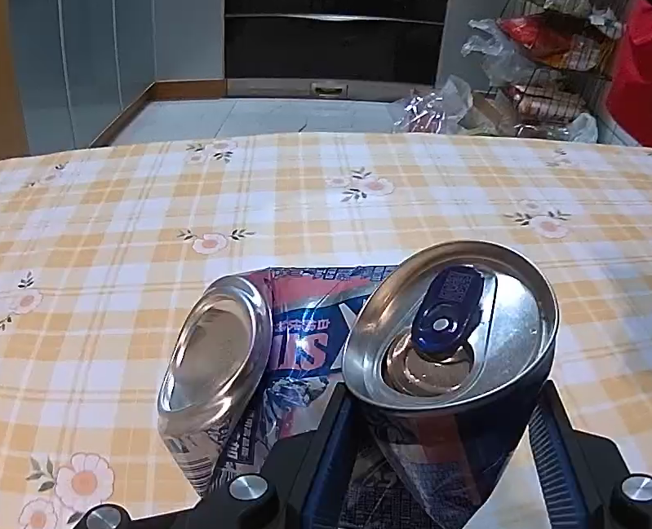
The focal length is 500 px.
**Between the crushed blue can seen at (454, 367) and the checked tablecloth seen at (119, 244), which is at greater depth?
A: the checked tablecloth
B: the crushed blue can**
A

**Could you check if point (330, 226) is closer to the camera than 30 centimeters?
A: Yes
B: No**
B

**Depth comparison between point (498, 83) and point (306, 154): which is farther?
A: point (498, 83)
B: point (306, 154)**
A

